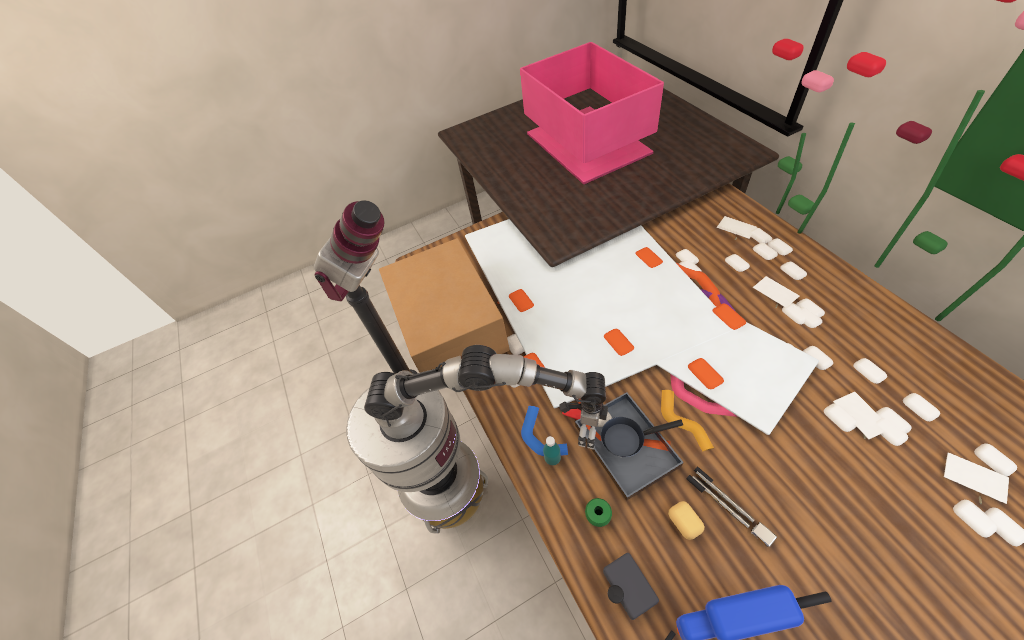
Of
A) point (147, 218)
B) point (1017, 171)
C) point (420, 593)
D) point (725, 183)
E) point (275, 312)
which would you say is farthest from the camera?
point (275, 312)

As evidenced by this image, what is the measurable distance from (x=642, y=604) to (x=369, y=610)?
1372 millimetres

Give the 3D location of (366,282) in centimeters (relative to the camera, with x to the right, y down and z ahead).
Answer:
(-103.7, -26.7, 329.9)

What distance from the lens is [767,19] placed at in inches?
94.49

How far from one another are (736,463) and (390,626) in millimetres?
1599

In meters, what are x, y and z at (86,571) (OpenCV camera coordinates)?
(-2.111, 1.248, 2.296)

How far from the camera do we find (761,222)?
2.148 m

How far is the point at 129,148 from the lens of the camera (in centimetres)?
247.4

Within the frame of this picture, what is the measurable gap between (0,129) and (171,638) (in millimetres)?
2497

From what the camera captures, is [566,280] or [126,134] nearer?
[566,280]

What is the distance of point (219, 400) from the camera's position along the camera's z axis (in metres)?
2.828

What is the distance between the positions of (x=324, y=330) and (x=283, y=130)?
1.247 metres

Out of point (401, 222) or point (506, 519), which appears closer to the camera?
point (506, 519)

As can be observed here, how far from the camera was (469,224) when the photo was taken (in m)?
3.549

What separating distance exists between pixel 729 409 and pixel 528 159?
1677 millimetres

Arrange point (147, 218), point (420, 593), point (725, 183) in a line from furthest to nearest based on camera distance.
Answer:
point (147, 218) > point (725, 183) > point (420, 593)

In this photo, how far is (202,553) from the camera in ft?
7.489

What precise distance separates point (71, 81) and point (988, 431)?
3.966 metres

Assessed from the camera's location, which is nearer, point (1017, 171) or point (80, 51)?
point (1017, 171)

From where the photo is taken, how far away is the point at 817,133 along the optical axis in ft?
7.978

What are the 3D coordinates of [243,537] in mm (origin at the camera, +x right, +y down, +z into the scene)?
(-1338, 1084, 2306)

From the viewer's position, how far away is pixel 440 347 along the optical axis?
1676 millimetres

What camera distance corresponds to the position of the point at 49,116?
2240 millimetres
